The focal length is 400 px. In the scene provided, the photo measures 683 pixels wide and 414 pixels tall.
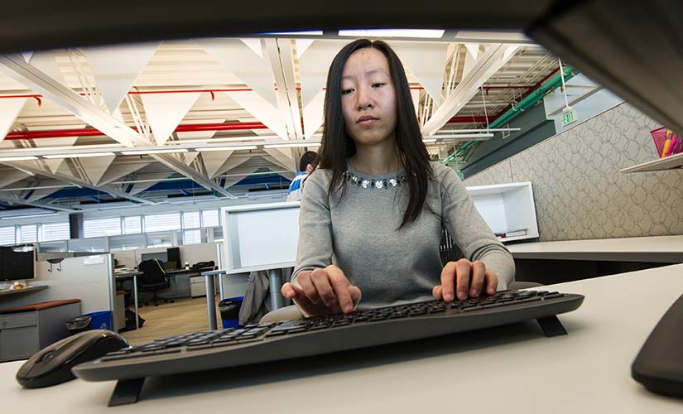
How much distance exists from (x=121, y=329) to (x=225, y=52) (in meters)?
4.07

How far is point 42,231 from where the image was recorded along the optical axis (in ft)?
41.9

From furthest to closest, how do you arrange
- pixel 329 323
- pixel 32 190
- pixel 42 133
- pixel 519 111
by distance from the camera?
pixel 32 190
pixel 519 111
pixel 42 133
pixel 329 323

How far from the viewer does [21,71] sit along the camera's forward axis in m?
3.31

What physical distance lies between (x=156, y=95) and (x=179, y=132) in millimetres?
1963

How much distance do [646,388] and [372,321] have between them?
0.70ft

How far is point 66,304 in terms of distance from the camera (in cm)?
442

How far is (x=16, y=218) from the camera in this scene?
12539 millimetres

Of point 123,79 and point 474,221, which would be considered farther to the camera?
point 123,79

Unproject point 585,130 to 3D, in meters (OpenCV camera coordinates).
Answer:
(1.31, -0.41, 2.13)

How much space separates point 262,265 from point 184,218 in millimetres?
11238

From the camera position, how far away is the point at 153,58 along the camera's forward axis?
4734 mm

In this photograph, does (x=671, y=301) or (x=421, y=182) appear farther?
(x=421, y=182)

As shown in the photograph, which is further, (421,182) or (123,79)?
(123,79)

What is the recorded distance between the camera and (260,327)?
46cm

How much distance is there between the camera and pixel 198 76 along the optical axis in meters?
5.31

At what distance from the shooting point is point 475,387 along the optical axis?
1.00ft

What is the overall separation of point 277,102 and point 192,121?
2976mm

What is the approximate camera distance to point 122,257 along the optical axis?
8.91 metres

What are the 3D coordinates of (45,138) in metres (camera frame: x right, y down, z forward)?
(-5.08, -1.17, 6.82)

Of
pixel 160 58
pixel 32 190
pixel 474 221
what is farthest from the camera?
pixel 32 190

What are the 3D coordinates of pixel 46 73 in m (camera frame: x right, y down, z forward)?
(-2.68, -1.22, 3.61)

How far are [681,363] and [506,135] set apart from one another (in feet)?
28.2
